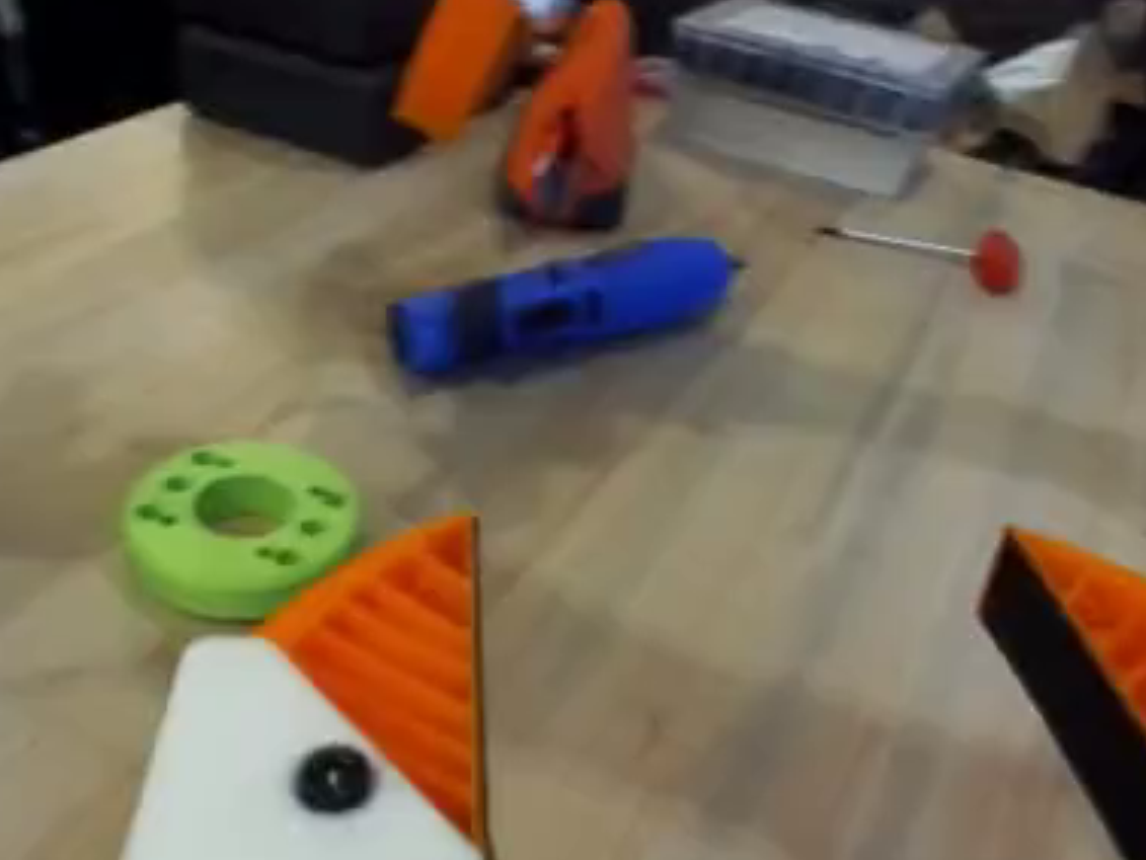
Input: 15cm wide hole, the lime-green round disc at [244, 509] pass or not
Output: yes
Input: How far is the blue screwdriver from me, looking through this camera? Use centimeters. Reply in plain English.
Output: Looks like 53.8cm.
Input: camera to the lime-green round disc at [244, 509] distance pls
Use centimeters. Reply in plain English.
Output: It's about 43.9cm away.
